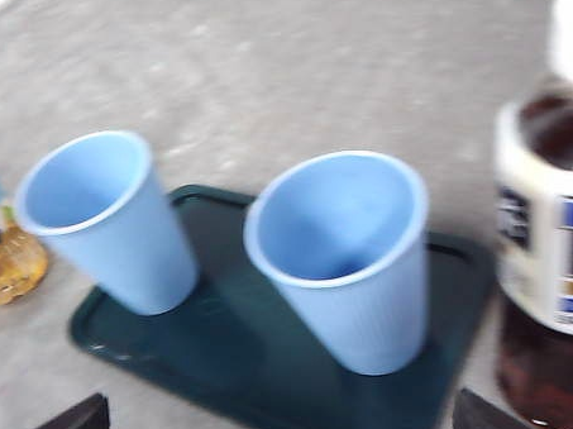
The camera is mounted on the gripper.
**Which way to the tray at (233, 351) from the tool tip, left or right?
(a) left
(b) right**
a

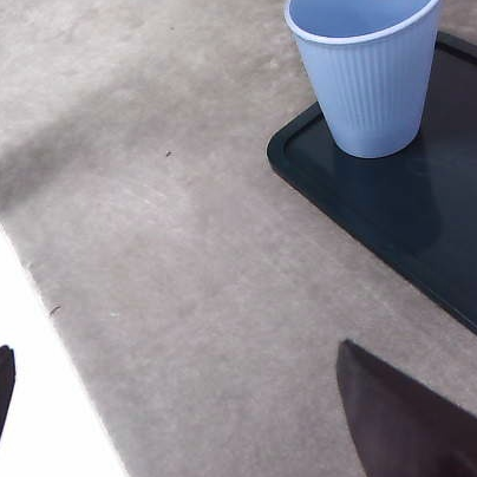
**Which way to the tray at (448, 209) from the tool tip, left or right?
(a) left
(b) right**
b

